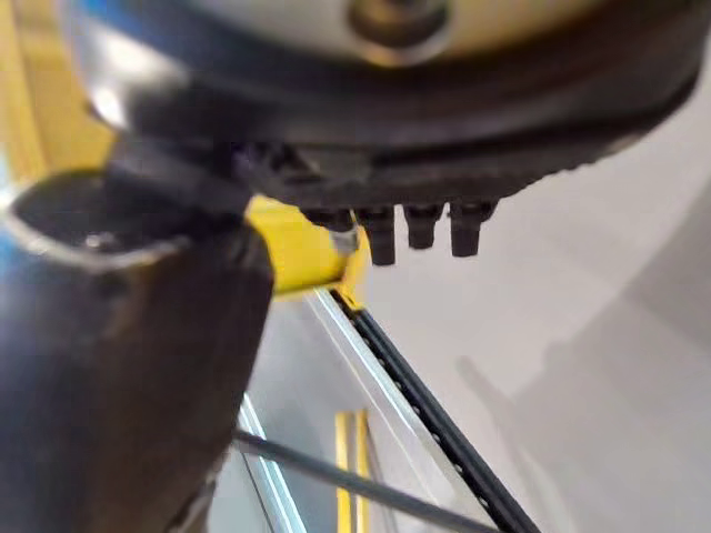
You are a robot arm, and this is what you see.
Between the surface at column 344, row 199 and the surface at column 271, row 66, the nearer to the camera turns out to be the surface at column 271, row 66.
Going straight from the surface at column 248, row 351 to the surface at column 167, row 203 covers 1.4 inches.
The vector from the surface at column 34, row 506 to the surface at column 261, row 325 has a length of 1.8 inches.
Measured from the camera, the surface at column 248, row 351 is 3.0 inches away.
The surface at column 261, row 325 appears at a camera distance of 3.1 inches.
